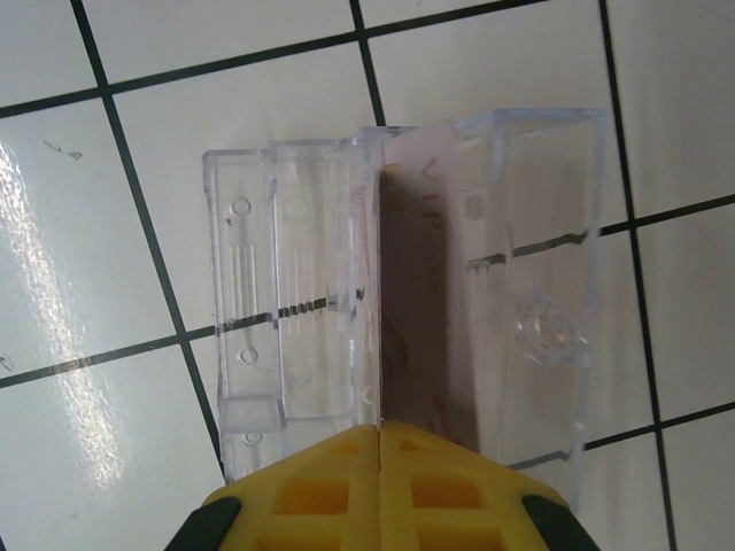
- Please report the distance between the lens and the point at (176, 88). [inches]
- The depth is 6.8 in.
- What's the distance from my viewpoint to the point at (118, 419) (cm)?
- Around 18.9 cm.
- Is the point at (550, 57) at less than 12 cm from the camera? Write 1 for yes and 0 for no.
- 0
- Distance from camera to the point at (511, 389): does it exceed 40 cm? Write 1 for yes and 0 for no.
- 0
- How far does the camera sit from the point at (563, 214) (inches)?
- Around 7.7 in.
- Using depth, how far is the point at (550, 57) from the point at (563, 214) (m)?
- Straight line: 0.064 m.
